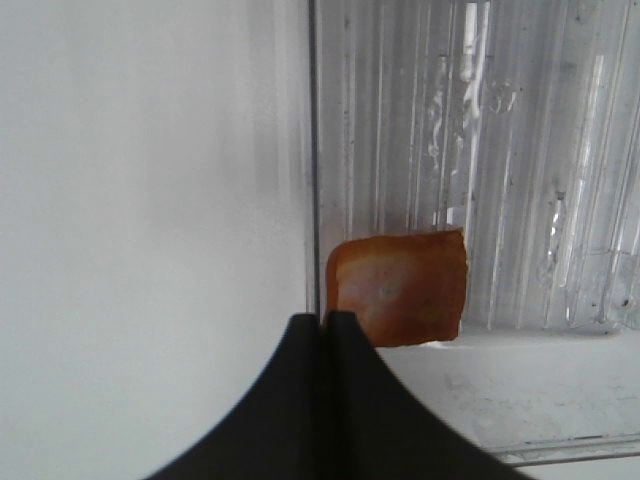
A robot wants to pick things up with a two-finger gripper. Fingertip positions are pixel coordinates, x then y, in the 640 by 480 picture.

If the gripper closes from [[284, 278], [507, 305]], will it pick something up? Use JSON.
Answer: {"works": true}

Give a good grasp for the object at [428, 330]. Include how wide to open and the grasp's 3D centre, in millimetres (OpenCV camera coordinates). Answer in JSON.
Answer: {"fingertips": [[305, 298], [495, 285]], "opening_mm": 70, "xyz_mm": [30, 28, 184]}

